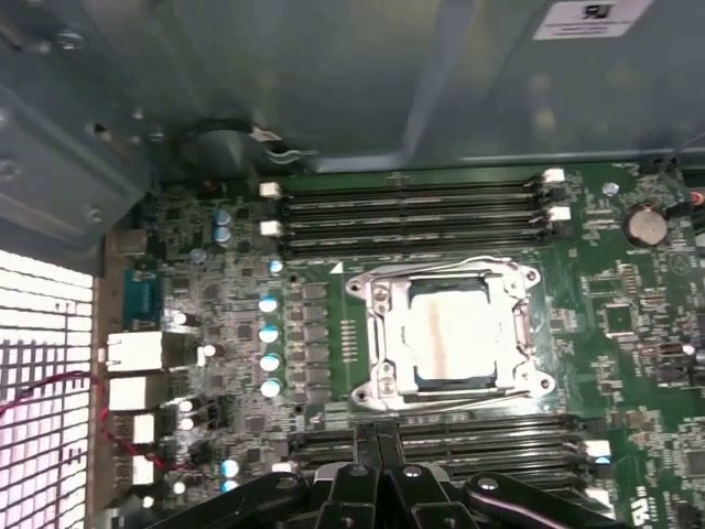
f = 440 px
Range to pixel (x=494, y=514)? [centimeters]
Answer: 9.6
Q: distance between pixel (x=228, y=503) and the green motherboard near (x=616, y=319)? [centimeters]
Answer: 22.0
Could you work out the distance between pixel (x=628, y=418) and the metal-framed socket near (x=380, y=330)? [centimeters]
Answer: 13.6
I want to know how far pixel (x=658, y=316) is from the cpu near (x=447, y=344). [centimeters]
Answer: 11.8
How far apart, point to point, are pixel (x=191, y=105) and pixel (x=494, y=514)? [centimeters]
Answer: 17.1
